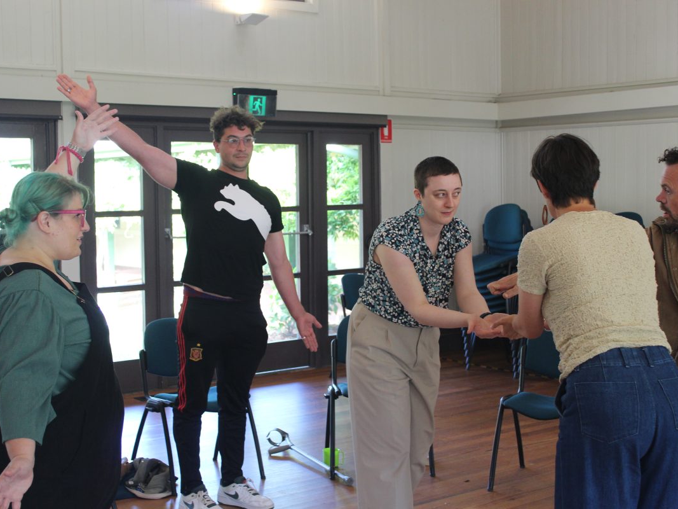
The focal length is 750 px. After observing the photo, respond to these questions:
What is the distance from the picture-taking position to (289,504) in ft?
12.2

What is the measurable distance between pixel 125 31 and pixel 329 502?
3836 millimetres

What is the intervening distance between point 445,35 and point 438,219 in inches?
200

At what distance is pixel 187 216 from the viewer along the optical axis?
341 cm

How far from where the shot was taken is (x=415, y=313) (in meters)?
2.75

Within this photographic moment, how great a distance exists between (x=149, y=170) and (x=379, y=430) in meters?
1.50

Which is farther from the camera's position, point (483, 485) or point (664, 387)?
point (483, 485)

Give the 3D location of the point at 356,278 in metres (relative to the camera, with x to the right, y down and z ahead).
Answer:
(0.14, 0.19, 6.05)

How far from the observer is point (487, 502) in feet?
12.2

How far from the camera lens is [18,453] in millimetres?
1820

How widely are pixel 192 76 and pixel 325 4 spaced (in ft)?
4.70

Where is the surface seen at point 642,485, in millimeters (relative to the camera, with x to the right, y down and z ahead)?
(858, 651, 2133)

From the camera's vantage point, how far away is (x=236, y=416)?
3.54 meters

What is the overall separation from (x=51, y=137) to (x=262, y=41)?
1.89 m

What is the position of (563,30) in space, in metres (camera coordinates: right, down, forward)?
(2.14, -2.13, 7.19)

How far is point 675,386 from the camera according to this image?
211 cm

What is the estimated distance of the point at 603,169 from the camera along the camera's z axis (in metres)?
6.94

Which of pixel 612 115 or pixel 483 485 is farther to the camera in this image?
pixel 612 115

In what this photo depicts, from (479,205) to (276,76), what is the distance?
8.49 feet

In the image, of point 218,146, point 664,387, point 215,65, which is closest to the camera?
point 664,387

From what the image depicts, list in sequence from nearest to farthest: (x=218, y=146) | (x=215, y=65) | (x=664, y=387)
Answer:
(x=664, y=387), (x=218, y=146), (x=215, y=65)

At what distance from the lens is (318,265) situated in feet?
22.1

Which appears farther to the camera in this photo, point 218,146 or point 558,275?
point 218,146
